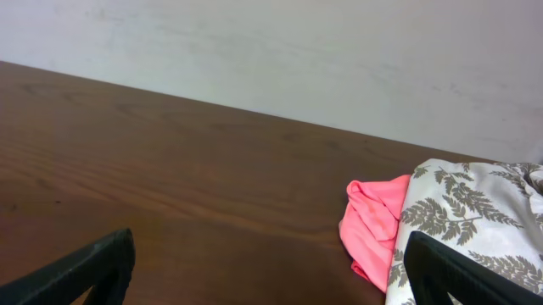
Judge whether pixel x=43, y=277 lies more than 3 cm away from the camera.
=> yes
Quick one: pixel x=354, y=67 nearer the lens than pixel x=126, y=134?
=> no
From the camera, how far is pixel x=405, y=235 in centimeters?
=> 28.8
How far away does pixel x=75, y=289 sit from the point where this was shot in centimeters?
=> 6.8
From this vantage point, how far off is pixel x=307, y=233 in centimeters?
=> 33.3
